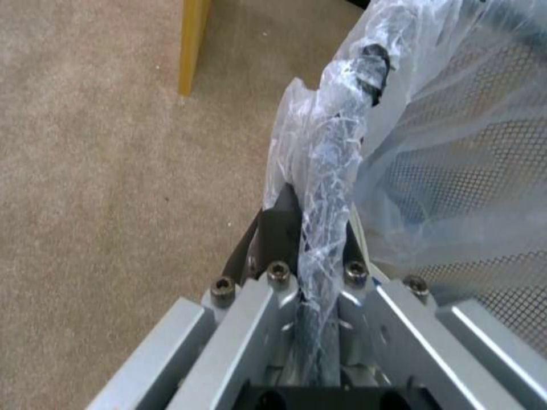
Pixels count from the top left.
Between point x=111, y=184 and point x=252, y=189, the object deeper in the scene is point x=252, y=189.
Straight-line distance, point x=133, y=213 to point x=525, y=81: forty-eight centimetres.
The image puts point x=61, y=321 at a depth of thirty-seven centimetres.
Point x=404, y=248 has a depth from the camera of twenty-four centimetres.
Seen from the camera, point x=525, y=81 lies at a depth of sixteen centimetres.
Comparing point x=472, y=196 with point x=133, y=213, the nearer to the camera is point x=472, y=196.
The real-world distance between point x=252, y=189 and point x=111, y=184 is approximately twenty-five centimetres.
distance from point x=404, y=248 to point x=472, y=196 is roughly six centimetres
